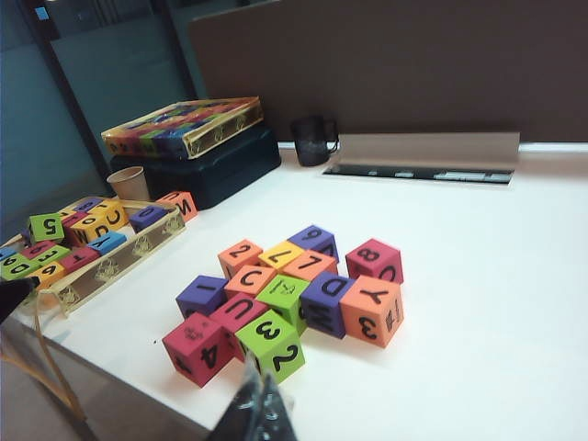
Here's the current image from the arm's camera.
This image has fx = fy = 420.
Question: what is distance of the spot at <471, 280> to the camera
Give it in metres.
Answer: 0.522

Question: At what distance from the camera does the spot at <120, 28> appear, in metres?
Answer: 3.062

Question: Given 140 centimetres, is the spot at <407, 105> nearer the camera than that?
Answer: Yes.

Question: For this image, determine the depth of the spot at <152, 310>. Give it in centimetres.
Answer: 61.3

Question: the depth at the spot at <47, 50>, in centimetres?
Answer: 270.3

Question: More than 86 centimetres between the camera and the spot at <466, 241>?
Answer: No.

